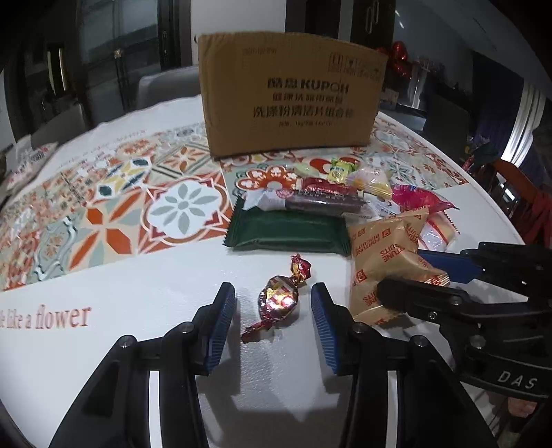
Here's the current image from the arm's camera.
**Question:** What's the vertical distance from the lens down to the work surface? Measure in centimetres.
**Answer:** 12.6 cm

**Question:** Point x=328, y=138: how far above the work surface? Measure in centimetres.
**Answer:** 1.6 cm

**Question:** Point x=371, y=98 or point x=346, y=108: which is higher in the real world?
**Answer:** Point x=371, y=98

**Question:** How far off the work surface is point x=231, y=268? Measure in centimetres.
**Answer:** 0.0 cm

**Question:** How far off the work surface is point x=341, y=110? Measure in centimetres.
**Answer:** 5.8 cm

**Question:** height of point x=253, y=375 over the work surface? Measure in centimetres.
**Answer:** 0.0 cm

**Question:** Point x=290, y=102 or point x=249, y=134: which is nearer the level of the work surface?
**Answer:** Point x=249, y=134

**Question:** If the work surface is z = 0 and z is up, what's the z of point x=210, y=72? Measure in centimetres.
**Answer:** 10.9 cm

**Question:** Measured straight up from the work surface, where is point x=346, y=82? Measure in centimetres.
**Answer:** 9.8 cm

